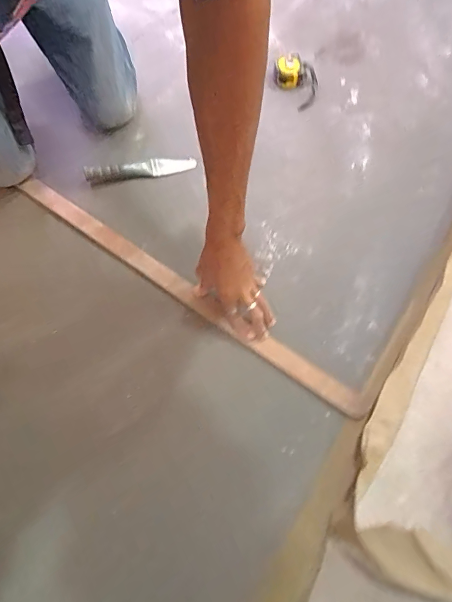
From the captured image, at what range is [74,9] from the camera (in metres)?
0.476

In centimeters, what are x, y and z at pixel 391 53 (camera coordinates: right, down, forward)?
(39.1, -58.3, 83.3)

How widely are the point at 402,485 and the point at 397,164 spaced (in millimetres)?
578

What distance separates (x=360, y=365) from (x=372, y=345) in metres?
0.039

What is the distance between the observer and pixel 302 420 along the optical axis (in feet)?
1.687

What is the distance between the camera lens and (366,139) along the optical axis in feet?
2.372

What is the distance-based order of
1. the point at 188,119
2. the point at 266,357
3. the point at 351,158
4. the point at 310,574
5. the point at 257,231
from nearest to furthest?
the point at 310,574 → the point at 266,357 → the point at 257,231 → the point at 351,158 → the point at 188,119

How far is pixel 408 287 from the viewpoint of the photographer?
57.4cm

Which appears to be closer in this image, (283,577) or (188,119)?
(283,577)

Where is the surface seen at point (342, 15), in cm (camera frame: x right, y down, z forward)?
(28.4, -69.4, 85.9)

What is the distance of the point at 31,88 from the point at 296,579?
35.19 inches

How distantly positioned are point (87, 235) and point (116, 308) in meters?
0.142

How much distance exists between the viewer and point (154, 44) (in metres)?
0.812

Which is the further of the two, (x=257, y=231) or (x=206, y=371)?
(x=257, y=231)

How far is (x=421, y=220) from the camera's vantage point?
2.083 ft

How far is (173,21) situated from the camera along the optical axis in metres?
0.894

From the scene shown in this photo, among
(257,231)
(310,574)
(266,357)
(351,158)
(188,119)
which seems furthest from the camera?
(188,119)

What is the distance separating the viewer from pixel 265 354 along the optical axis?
0.532 m

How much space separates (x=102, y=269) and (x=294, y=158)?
1.419ft

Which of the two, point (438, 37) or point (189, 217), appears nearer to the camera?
point (189, 217)

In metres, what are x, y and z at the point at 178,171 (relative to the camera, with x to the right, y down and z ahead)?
(-0.090, -0.245, 0.666)

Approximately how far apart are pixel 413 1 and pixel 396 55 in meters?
0.206

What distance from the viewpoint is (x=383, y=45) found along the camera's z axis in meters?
0.844
